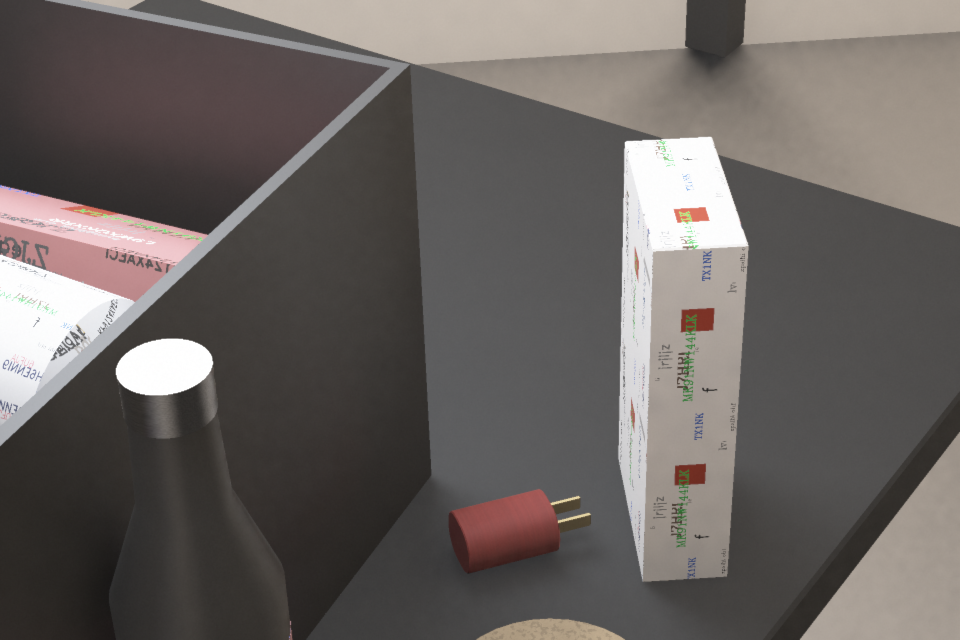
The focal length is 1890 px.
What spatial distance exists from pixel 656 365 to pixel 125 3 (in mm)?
2576

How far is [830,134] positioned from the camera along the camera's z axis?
3.064 meters

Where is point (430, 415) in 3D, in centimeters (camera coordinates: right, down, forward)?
(-2.5, 4.8, 94.8)

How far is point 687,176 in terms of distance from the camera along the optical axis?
78.9 cm

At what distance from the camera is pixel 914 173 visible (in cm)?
295.5

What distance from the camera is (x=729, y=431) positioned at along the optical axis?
2.614ft

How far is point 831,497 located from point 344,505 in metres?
0.234

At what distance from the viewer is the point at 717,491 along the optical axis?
2.674 feet

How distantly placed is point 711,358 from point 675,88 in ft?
8.138

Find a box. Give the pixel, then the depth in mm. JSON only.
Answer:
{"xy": [680, 355], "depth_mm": 773}

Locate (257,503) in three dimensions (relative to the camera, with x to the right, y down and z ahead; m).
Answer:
(-0.088, 0.073, 0.747)

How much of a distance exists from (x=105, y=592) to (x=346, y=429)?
175mm

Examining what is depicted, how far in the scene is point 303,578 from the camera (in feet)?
2.631

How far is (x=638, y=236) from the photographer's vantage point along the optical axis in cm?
78.7

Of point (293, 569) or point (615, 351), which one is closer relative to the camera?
point (293, 569)

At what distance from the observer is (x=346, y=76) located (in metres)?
0.794

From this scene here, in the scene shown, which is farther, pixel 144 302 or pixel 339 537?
pixel 339 537
